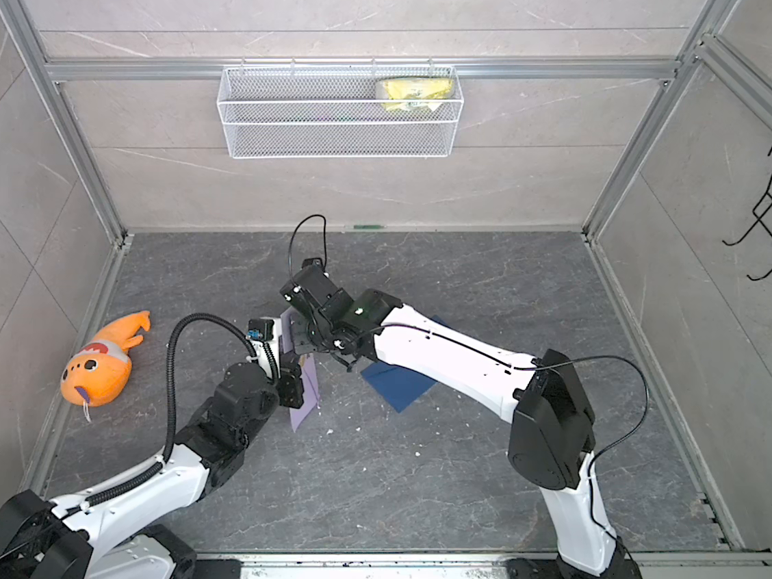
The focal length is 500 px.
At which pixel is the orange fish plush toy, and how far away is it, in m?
(96, 374), 0.884 m
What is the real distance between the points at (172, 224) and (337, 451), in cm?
71.1
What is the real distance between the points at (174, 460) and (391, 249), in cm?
75.5
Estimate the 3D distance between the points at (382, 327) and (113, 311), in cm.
72.7
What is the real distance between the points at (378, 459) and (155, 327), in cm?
53.7
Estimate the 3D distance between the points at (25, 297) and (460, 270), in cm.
88.9
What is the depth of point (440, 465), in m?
0.872
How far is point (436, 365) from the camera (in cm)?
57.7
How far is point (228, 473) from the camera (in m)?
0.642
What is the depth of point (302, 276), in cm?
66.3
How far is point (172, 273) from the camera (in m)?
1.152
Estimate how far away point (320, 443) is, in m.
0.897
